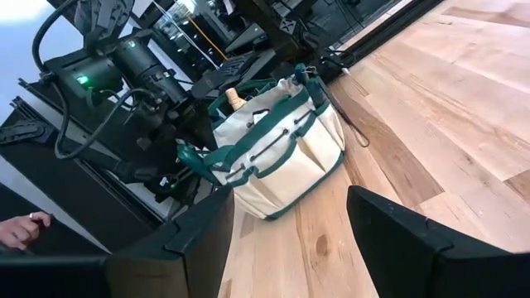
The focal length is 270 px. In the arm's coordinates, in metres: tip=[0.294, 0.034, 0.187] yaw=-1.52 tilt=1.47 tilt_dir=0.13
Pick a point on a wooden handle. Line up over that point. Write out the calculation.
Wooden handle: pixel (234, 98)
Going straight down, the gripper lands: below the picture
Gap right in the picture ≈ -0.101 m
Gap up in the picture ≈ 0.358 m
Picture right, in the arm's axes = (cos(yaw), sin(yaw)) = (cos(-1.52), sin(-1.52)) = (0.051, -0.999)
Picture up, in the arm's axes = (-sin(yaw), cos(yaw)) = (0.999, 0.051)
Move = gap right * picture right + gap up * picture up = -0.101 * (0.051, -0.999) + 0.358 * (0.999, 0.051) = (0.352, 0.119) m
Target = tip + move = (0.294, 0.034) + (0.352, 0.119) = (0.646, 0.153) m
Distance to move = sqrt(0.352^2 + 0.119^2) = 0.372 m
Lined up before moving (within 0.02 m)? 0.372 >= 0.02, so no
